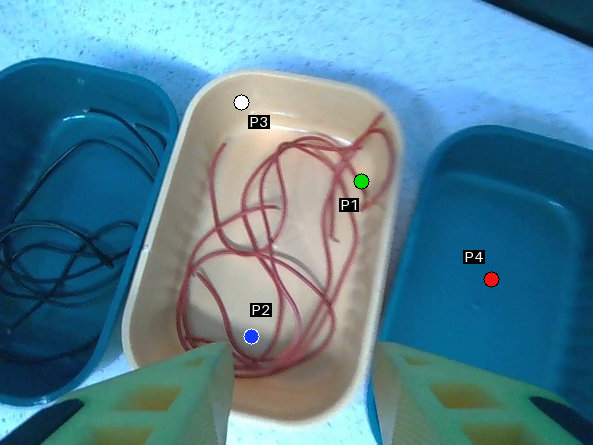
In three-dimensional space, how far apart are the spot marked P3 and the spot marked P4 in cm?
25 centimetres

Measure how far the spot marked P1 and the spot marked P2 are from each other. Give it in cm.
16 centimetres

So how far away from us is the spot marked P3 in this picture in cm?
30 centimetres

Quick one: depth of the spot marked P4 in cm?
30 centimetres

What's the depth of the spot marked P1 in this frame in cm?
32 centimetres

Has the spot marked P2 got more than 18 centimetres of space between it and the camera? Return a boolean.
true

